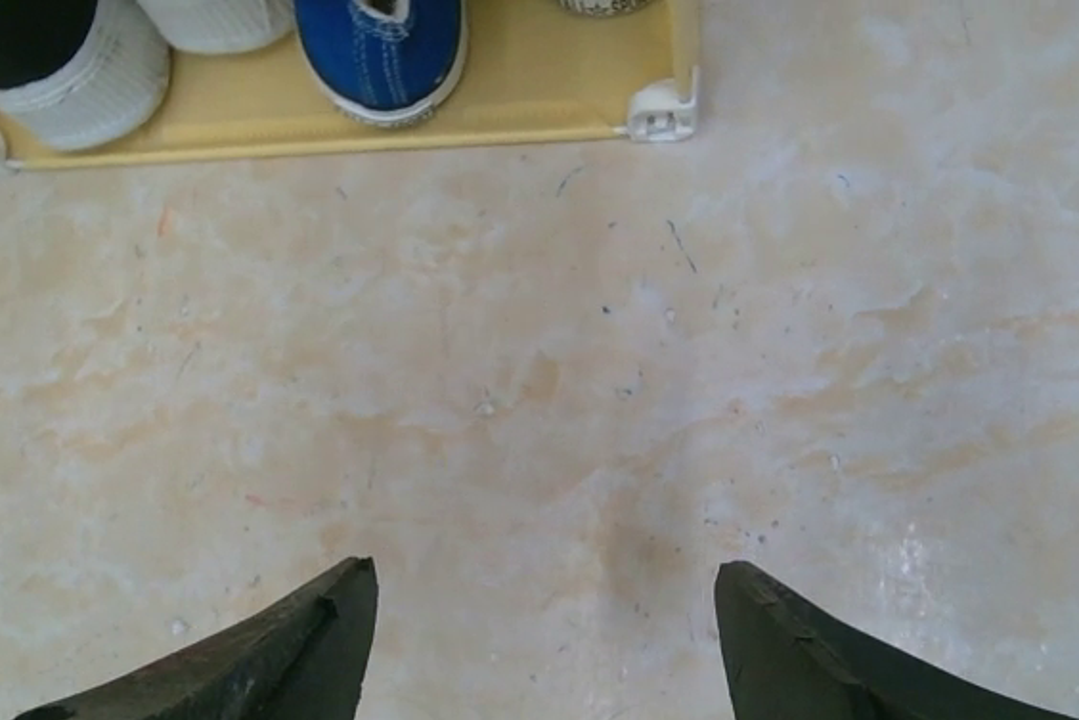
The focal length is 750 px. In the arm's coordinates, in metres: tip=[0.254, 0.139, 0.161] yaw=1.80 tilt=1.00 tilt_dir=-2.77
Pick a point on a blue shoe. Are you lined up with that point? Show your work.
Blue shoe: pixel (379, 46)
Going straight down, the gripper lands at: (635, 558)
Offset right in the image ≈ -0.078 m
Offset up in the image ≈ 0.173 m
Image right, in the arm's axes = (cos(yaw), sin(yaw)) = (cos(1.80), sin(1.80)) = (-0.227, 0.974)
Image up, in the arm's axes = (-sin(yaw), cos(yaw)) = (-0.974, -0.227)
Move = offset right * image right + offset up * image up = -0.078 * (-0.227, 0.974) + 0.173 * (-0.974, -0.227) = (-0.151, -0.115) m
Target = tip + move = (0.254, 0.139) + (-0.151, -0.115) = (0.103, 0.024) m
Length of the move = sqrt((-0.151)^2 + (-0.115)^2) = 0.190 m
Lined up (within 0.02 m)? 0.190 >= 0.02, so no
